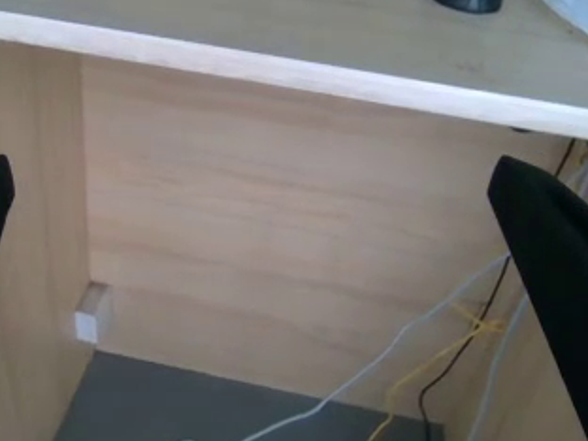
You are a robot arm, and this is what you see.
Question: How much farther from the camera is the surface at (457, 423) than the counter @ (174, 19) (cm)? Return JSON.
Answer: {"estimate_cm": 79.1}

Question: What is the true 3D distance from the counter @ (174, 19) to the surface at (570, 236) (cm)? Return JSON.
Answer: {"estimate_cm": 32.1}

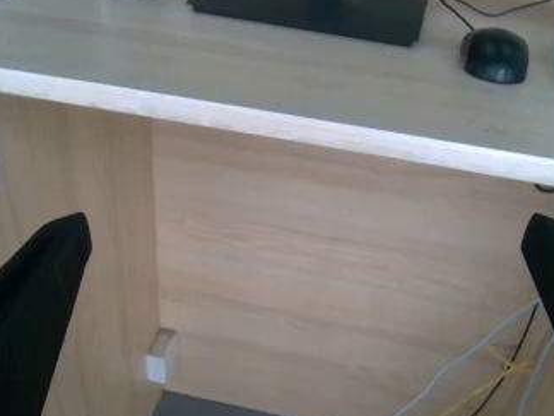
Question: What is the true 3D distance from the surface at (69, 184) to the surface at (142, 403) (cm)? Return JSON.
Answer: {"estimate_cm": 60.2}

